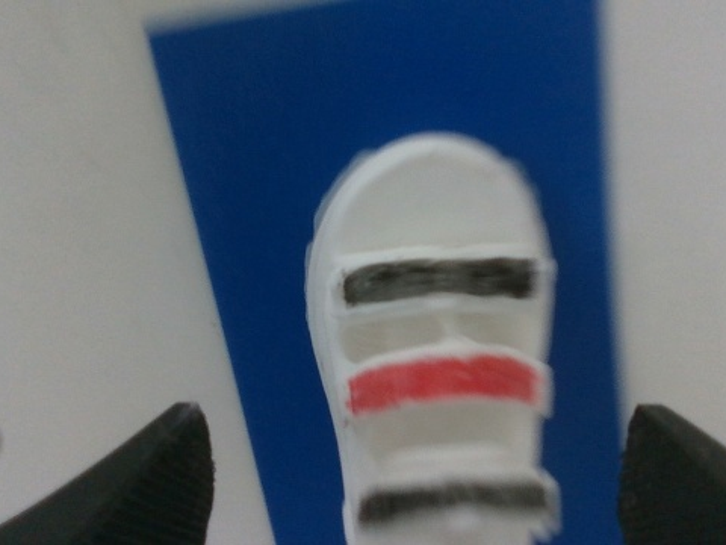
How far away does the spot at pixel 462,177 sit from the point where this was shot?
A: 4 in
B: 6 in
B
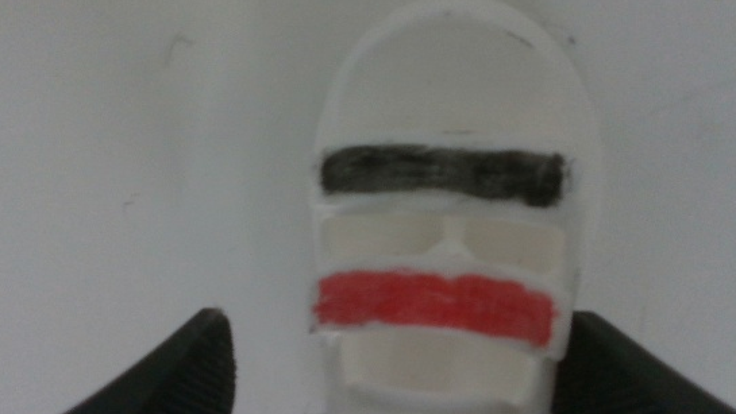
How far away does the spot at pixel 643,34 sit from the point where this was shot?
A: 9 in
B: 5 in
B
